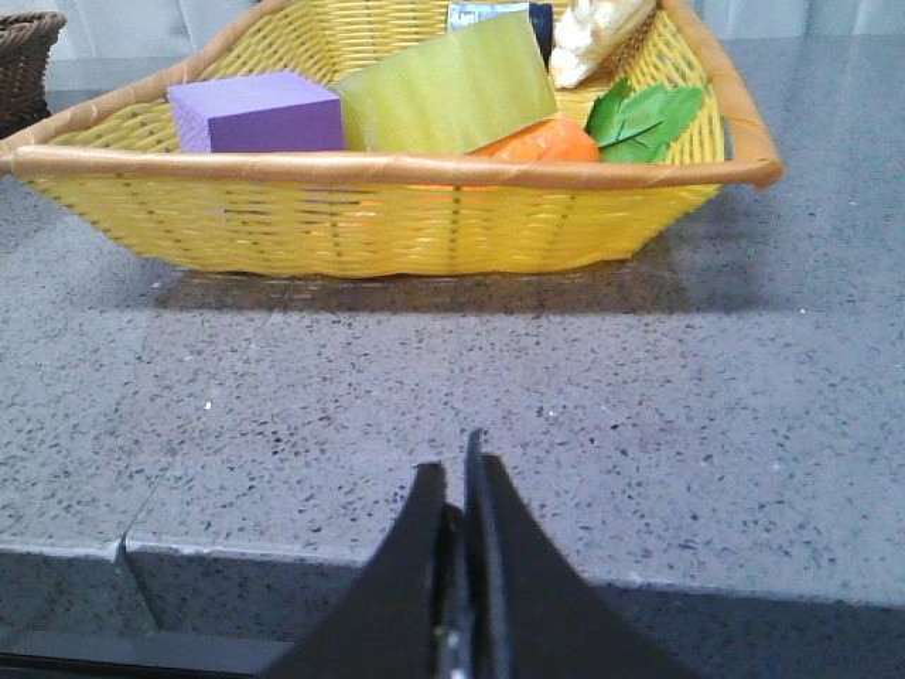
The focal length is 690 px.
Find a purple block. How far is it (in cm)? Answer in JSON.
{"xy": [272, 112], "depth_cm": 28.3}
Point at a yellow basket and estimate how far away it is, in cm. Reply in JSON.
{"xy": [349, 215], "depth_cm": 26.8}
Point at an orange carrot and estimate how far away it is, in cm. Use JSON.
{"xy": [557, 137], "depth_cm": 31.4}
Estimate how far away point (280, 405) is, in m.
0.234
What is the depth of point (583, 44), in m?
0.462
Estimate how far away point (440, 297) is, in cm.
28.9
